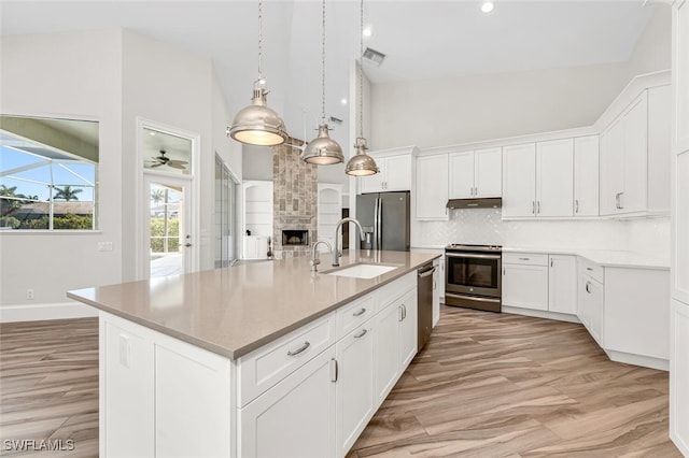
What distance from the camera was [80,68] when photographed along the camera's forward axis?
3891 mm

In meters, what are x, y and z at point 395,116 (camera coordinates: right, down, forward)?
(0.95, -2.08, 5.76)

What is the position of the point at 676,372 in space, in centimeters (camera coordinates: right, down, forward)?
(177, 77, 166)

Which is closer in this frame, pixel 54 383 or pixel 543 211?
pixel 54 383

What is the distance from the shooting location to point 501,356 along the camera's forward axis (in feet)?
9.61

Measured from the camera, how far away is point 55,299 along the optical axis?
391cm

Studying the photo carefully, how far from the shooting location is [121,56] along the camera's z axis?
3.90 m

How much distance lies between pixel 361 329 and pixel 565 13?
462 centimetres

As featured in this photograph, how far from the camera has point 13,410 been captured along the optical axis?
202cm

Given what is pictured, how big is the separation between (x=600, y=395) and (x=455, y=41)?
450cm

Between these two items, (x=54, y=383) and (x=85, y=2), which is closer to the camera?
(x=54, y=383)

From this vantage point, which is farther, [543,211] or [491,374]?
[543,211]

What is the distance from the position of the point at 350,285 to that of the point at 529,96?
487 cm

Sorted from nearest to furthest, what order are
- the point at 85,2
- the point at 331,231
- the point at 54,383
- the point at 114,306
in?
the point at 114,306, the point at 54,383, the point at 85,2, the point at 331,231

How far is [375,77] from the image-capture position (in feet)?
18.7

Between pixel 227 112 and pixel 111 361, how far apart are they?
6.49m

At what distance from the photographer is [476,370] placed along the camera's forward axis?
8.66 feet

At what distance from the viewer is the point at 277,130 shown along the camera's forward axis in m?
1.71

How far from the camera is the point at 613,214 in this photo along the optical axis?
3.52 meters

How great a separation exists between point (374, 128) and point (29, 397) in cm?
561

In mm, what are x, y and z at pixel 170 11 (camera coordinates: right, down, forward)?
(-2141, -2685, 3832)

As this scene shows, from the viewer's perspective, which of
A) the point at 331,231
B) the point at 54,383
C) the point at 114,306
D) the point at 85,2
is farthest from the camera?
the point at 331,231

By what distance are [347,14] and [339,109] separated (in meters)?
3.37
